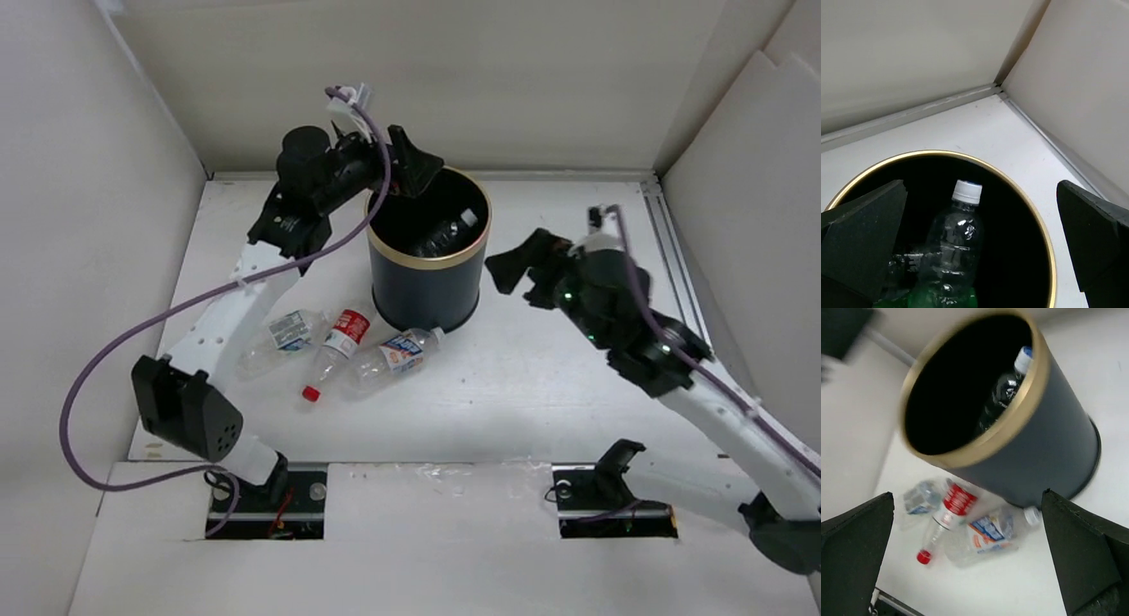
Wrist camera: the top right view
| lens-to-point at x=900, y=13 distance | 45.6 cm. |
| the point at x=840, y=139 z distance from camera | 54.4 cm. |
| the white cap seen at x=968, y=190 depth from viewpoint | 29.2 cm. |
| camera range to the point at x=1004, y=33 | 69.9 cm. |
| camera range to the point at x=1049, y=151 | 76.3 cm. |
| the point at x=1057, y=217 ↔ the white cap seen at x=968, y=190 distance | 41.6 cm. |
